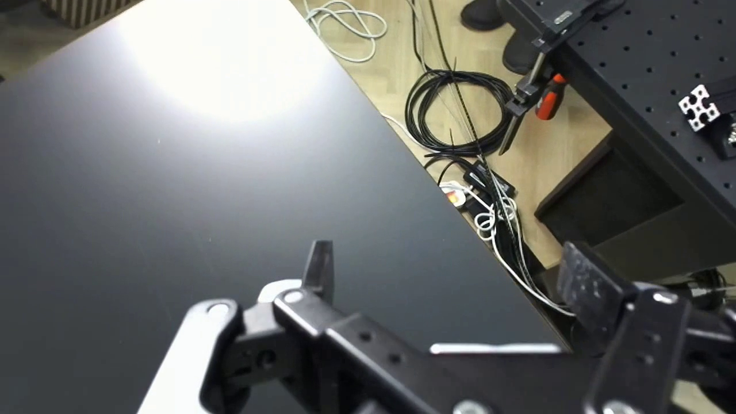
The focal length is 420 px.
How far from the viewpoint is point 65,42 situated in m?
1.479

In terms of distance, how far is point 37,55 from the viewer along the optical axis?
1.463m

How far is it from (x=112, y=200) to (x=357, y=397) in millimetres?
464

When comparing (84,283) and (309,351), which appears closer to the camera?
(309,351)

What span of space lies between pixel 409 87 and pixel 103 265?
109.1 cm

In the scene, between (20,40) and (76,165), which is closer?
(76,165)

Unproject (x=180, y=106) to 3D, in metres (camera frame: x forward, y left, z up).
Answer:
(0.493, 0.222, 0.120)

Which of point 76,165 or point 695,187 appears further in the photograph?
point 76,165

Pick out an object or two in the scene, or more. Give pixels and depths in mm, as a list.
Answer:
- black perforated bench (661, 64): 398 mm

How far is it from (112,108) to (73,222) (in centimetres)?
14.0

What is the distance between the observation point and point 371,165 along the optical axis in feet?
1.499

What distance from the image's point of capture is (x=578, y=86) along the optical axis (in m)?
0.432

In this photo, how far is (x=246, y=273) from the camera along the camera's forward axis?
433 millimetres

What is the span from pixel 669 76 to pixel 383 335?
436 millimetres

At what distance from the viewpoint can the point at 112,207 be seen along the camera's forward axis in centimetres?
46.4

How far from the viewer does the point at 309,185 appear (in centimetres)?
45.5

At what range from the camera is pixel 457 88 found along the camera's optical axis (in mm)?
1341

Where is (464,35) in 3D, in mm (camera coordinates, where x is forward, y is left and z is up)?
(1392, -311, 573)
